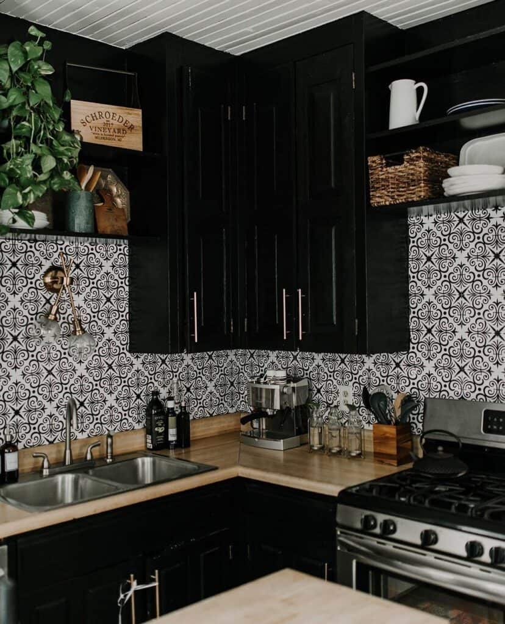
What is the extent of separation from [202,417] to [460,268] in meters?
1.46

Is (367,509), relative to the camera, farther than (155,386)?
No

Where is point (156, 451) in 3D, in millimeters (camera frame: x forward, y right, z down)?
(3256, -437, 634)

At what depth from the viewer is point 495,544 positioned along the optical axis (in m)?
2.16

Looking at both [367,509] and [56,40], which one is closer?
[367,509]

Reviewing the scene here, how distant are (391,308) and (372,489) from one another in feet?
2.69

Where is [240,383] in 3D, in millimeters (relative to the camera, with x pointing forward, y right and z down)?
(3811, -63, 382)

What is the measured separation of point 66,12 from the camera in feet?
9.16

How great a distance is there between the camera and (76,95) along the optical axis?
10.0 ft

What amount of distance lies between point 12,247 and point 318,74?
1.46 meters

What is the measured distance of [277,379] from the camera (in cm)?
334

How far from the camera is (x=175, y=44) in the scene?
10.1ft

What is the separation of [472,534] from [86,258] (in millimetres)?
1925

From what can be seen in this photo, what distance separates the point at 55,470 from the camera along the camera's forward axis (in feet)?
9.51

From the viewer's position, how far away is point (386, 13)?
287 cm

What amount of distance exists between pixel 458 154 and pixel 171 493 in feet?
5.90

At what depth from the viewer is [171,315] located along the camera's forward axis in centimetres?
311

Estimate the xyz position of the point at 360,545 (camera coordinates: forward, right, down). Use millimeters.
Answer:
(2525, 382, 825)

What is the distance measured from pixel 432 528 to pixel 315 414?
95cm

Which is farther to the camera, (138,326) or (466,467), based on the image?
(138,326)

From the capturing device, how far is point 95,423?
3166 millimetres
